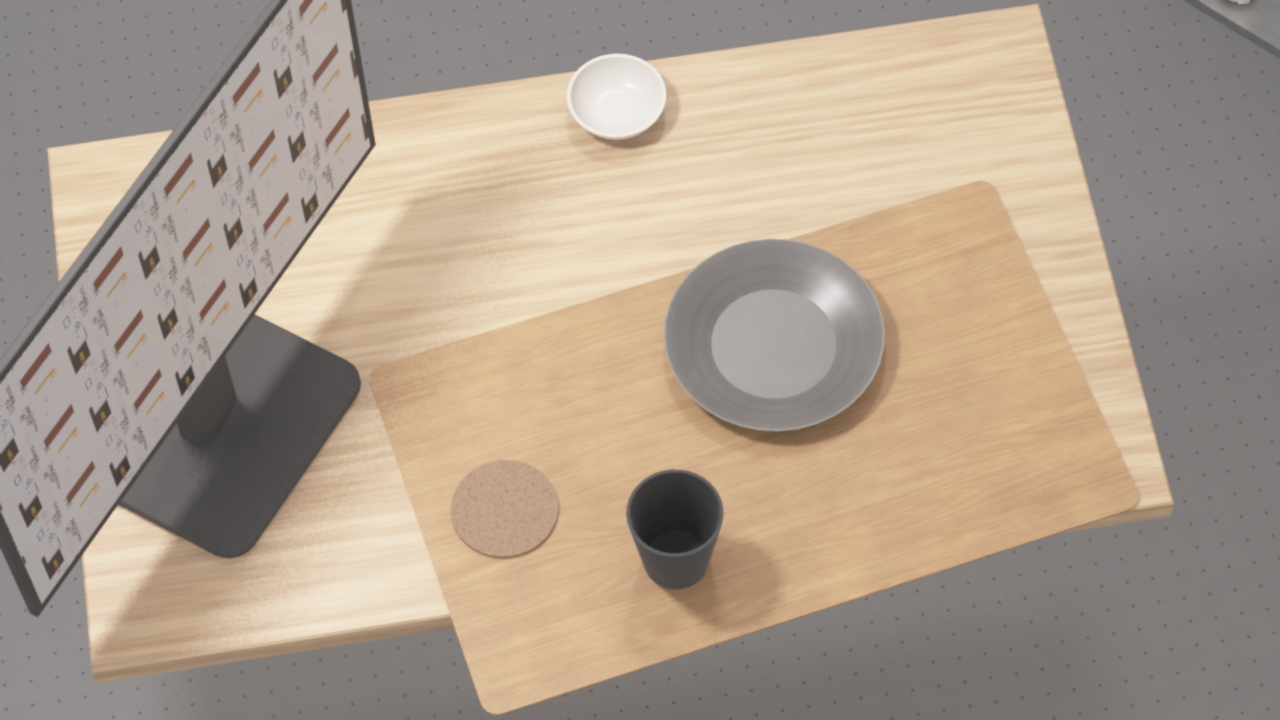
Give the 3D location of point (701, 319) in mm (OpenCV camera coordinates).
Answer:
(56, -37, 2919)

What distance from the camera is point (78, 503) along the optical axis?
2.65 m

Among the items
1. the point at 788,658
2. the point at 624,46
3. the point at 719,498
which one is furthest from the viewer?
the point at 624,46

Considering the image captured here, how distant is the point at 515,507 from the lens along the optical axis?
9.306 feet

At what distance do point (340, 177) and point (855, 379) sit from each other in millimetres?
493

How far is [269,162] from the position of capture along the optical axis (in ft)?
8.84

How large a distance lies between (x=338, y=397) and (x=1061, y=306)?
0.66 m

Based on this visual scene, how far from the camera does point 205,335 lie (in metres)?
2.73

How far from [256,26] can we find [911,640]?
4.442 feet

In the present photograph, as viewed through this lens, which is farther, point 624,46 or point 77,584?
point 624,46

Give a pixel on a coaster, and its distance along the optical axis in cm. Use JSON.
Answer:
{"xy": [504, 509], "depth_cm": 283.6}

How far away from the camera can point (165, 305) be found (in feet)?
8.63

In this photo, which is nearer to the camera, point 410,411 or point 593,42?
point 410,411

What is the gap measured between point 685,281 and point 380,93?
1161mm

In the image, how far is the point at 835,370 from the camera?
2.89m

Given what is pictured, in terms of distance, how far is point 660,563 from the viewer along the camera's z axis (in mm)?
2736

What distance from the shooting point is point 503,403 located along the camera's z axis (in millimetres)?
2892

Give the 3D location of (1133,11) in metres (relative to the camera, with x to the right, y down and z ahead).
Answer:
(0.619, -0.437, 4.030)

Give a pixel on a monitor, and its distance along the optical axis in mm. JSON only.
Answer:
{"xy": [178, 323], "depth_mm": 2672}
